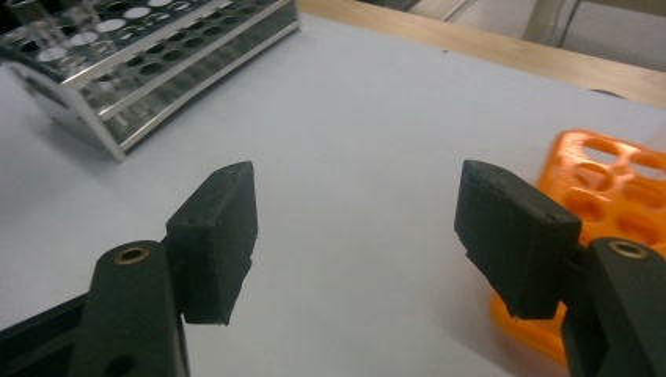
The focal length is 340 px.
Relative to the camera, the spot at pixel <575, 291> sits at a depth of 7 cm.
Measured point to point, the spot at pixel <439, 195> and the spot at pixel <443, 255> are 5 cm apart.
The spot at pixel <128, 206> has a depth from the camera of 24 cm.
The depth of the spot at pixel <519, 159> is 25 cm.
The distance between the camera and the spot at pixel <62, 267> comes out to 21 cm.
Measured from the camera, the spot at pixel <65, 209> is 24 cm away.
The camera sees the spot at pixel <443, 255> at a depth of 20 cm.
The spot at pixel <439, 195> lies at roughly 23 cm from the camera.
